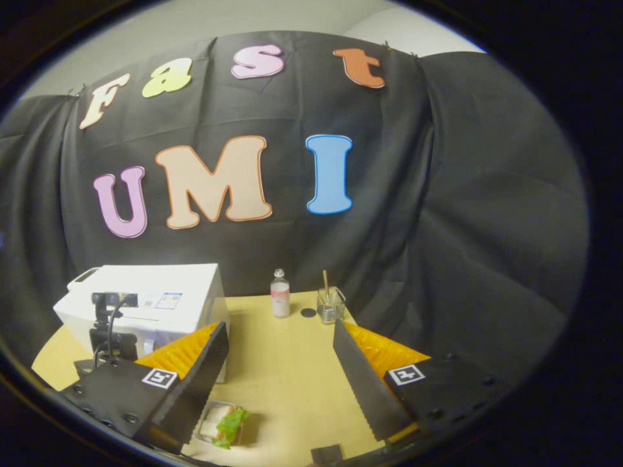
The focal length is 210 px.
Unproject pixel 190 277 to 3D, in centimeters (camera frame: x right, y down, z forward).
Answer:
(-29.1, 12.4, 43.5)

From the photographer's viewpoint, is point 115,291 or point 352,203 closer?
point 115,291

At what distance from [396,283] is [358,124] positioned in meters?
0.752

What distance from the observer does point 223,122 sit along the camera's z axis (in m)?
0.531

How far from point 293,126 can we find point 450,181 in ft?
1.953

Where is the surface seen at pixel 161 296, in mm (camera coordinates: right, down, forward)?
(-315, 154, 344)

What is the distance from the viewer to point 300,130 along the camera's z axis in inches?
23.28

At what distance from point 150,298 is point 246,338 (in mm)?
328

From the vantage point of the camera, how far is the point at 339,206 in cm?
71.0

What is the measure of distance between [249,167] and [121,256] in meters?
0.679

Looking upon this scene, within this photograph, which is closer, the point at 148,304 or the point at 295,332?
the point at 148,304

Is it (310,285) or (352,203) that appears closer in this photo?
(352,203)

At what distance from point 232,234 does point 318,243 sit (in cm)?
30.5

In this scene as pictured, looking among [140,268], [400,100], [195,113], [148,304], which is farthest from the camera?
[400,100]

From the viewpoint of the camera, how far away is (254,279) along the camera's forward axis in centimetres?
74.1

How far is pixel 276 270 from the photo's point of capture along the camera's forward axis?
0.650 metres

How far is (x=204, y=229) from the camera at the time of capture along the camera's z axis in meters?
0.637

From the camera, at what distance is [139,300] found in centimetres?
30.8

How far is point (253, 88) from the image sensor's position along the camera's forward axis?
0.512 metres

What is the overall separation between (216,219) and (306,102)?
1.788ft

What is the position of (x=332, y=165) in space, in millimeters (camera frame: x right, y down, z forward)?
(75, -253, 651)

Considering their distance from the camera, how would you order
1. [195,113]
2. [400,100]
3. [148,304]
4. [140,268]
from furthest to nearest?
[400,100] → [195,113] → [140,268] → [148,304]

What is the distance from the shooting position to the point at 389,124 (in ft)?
2.098
